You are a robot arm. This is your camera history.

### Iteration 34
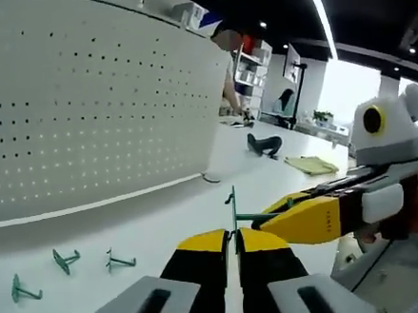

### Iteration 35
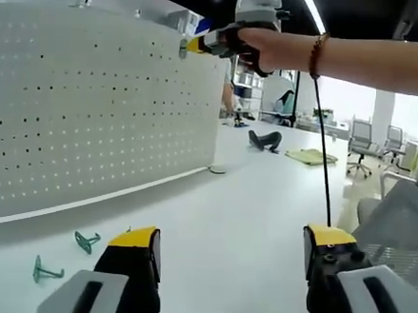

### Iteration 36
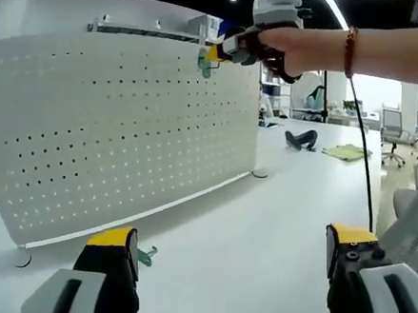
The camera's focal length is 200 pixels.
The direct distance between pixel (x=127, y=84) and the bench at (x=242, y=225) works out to 0.35 metres.
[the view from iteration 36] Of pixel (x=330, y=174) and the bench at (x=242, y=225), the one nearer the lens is the bench at (x=242, y=225).
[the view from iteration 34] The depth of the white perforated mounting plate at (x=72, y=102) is 0.26 metres.
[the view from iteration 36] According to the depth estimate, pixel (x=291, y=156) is 0.81 metres from the camera.
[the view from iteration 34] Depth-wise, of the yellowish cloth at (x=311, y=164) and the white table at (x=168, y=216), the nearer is the white table.
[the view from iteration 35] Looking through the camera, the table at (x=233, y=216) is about 0.41 metres away.
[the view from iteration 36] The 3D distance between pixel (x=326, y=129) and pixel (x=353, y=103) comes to 2.56 metres.
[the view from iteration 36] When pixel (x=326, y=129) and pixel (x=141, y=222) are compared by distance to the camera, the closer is pixel (x=141, y=222).
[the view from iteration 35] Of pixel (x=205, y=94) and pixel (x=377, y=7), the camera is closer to pixel (x=205, y=94).
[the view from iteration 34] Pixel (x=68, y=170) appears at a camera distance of 0.30 metres.
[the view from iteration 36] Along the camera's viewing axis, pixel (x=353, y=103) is 3.06 metres out.
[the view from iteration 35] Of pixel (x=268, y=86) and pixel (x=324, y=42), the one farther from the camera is pixel (x=268, y=86).
